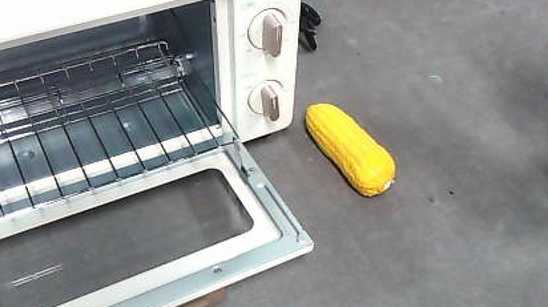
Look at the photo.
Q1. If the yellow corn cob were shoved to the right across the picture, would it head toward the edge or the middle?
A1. The edge.

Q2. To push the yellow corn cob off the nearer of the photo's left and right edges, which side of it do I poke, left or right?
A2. Left.

